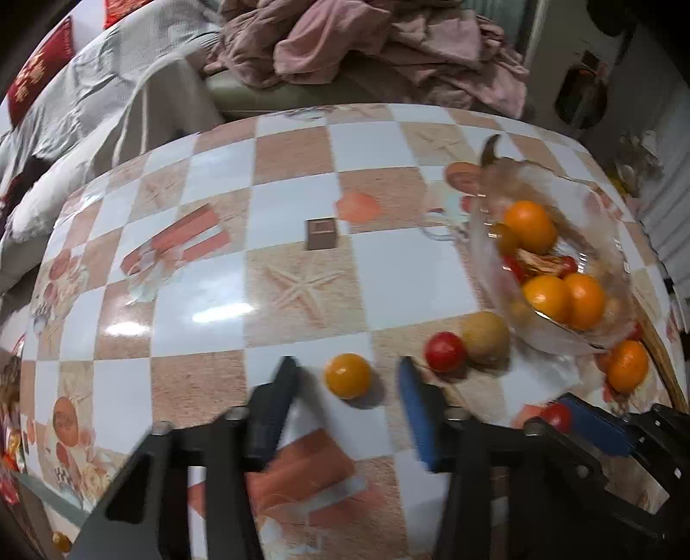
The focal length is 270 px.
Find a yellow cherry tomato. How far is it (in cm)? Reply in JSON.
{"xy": [347, 374], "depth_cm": 10.9}
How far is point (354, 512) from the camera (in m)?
0.10
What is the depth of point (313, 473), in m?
0.10
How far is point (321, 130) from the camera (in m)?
0.20
